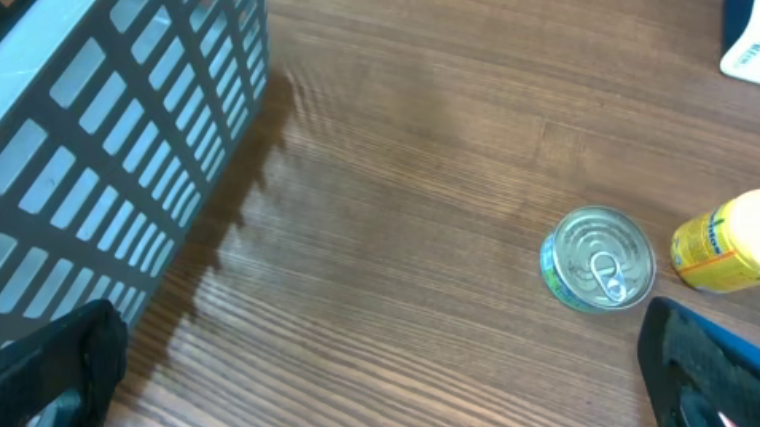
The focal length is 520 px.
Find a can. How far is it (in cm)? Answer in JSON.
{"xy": [752, 244], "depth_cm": 32.4}
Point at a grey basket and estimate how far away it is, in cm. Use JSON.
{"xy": [66, 153], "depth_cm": 19.5}
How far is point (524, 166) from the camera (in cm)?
43.7
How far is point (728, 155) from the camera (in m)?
0.45
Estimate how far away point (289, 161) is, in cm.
43.0
